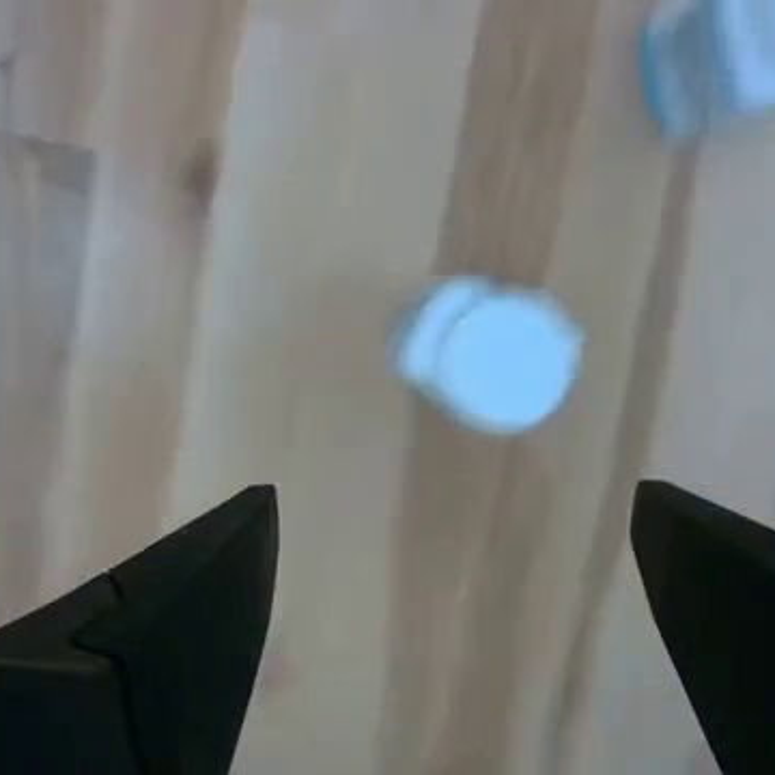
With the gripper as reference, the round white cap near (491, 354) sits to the right.
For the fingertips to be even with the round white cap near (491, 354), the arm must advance 3.8 in.
